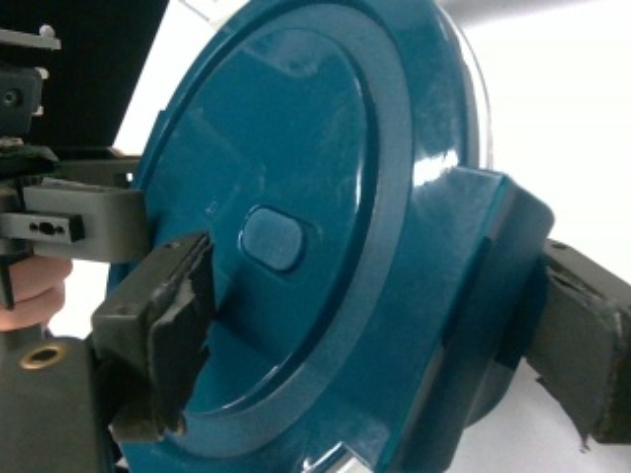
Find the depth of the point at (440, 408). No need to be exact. About 0.06 m.
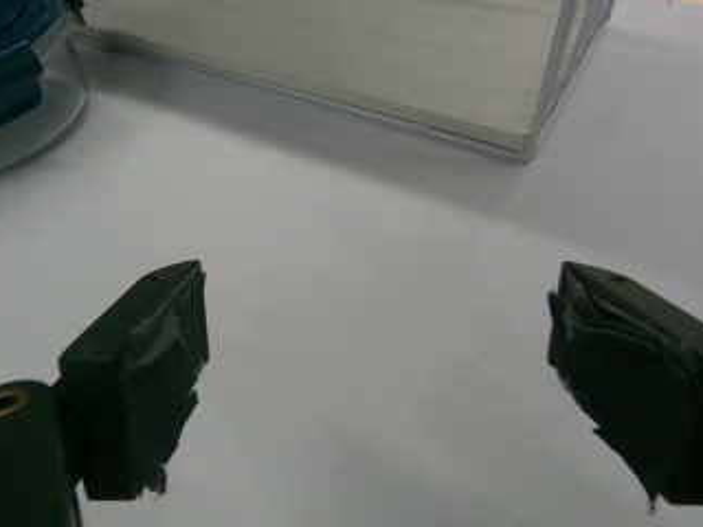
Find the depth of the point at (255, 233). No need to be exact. About 0.23 m.
